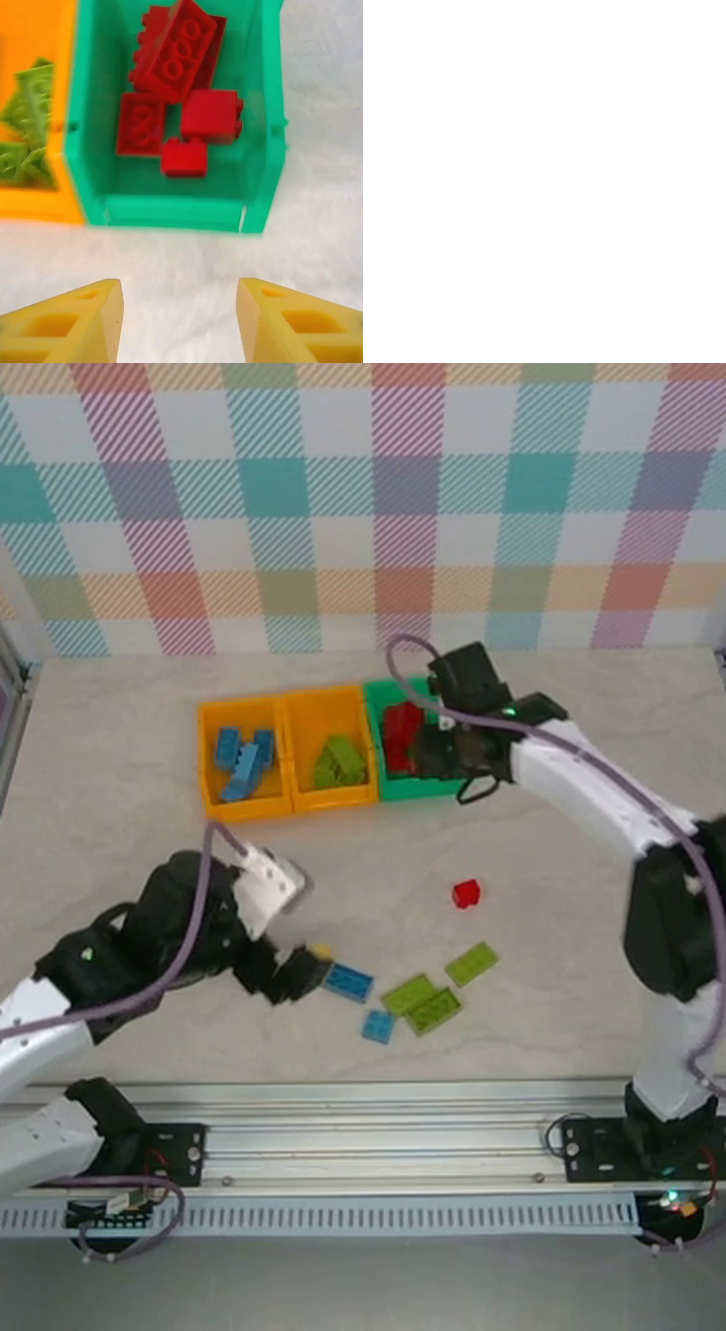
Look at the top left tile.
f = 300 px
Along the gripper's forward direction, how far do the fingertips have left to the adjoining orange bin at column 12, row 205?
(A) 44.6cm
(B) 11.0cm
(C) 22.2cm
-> (B)
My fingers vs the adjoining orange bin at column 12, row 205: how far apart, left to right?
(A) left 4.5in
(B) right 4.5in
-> (A)
